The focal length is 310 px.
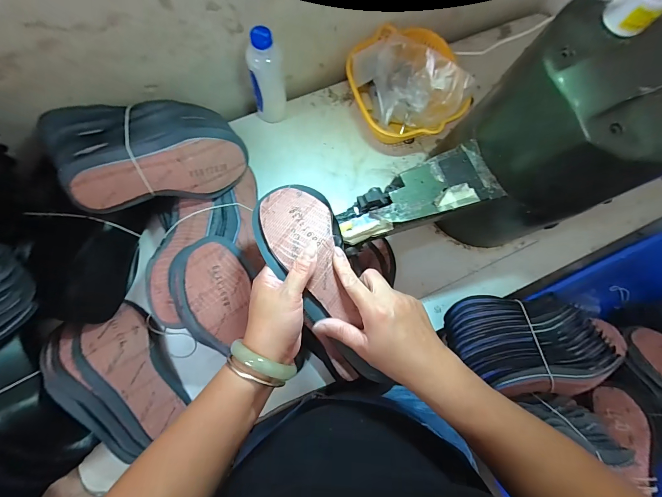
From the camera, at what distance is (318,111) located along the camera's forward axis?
61.7 cm

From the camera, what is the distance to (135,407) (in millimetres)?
453

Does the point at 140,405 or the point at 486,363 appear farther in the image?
the point at 486,363

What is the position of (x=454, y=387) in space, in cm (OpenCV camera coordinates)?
(11.4, 12.8, 28.4)

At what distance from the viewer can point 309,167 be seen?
59.4 cm

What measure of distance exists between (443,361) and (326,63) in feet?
1.93

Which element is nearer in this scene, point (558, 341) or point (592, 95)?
point (592, 95)

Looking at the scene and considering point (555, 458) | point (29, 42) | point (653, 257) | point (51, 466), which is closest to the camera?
point (555, 458)

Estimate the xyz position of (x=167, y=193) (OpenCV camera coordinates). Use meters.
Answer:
(-0.244, -0.082, 0.462)

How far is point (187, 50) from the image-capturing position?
46.0 cm

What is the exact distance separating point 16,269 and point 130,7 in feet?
1.17

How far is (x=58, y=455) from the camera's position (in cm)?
42.0

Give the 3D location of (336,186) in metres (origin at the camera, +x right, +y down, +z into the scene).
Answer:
(0.010, -0.117, 0.584)

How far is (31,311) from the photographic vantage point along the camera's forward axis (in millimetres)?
418

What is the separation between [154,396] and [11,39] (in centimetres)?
48.3

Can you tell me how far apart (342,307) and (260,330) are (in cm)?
9.4

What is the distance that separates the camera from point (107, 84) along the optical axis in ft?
1.49

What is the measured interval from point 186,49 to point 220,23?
6.5 cm

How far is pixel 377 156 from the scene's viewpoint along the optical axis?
2.002ft

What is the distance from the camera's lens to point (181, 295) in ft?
1.38

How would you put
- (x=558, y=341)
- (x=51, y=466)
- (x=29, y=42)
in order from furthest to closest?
(x=558, y=341), (x=51, y=466), (x=29, y=42)

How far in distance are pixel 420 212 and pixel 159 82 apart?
1.461ft

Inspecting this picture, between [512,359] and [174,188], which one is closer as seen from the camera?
[174,188]
